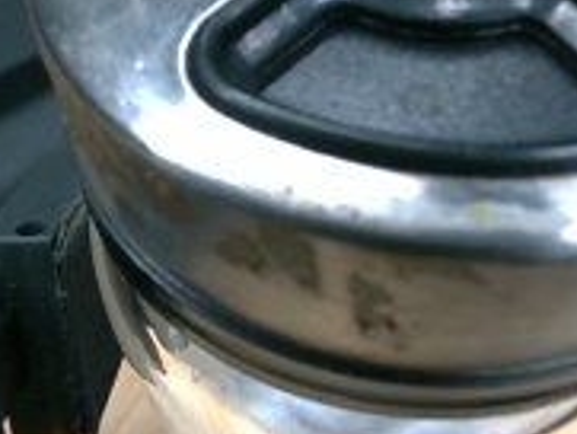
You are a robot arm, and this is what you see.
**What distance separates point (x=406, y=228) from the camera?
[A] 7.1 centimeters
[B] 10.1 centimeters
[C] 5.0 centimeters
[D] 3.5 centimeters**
C

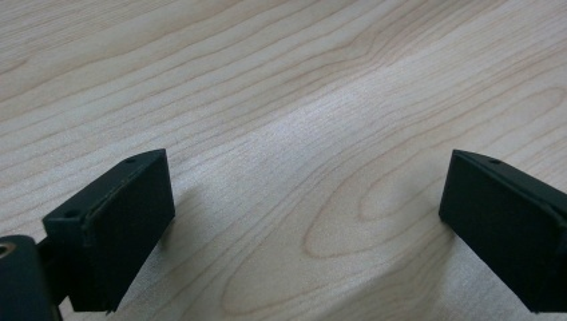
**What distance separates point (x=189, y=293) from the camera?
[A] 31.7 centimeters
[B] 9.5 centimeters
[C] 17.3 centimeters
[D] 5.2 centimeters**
B

